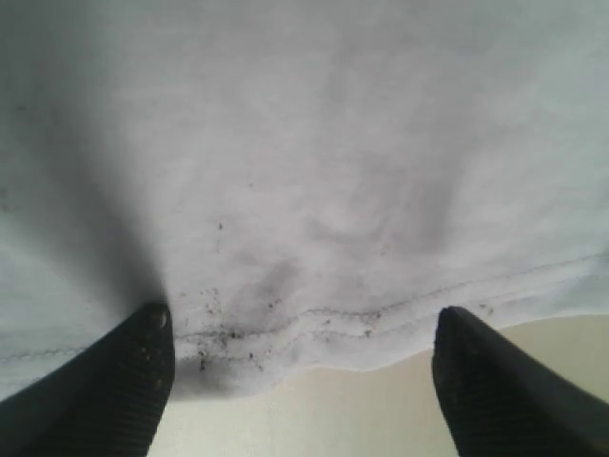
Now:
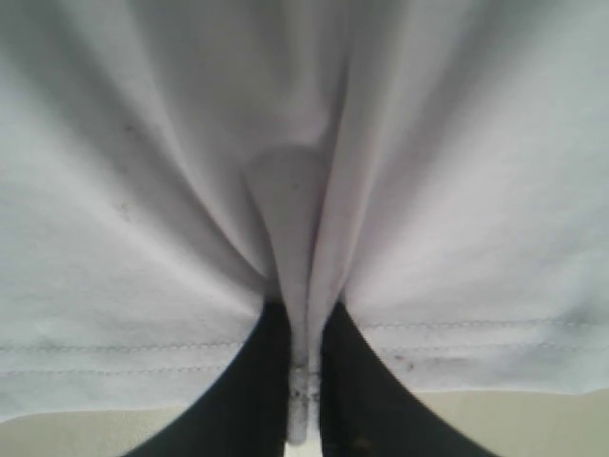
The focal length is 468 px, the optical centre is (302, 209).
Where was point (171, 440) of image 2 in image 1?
on the gripper
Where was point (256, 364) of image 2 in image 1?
on the gripper
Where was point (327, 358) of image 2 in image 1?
on the gripper
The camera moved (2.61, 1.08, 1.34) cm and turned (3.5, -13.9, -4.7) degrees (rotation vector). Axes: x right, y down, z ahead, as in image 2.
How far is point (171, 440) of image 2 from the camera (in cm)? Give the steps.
Same point in image 1: it moves with the camera, so can't triangulate
Depth by eye: about 6.3 cm
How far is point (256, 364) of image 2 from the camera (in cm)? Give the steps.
Same point in image 1: it moves with the camera, so can't triangulate
Depth by eye: about 8.7 cm
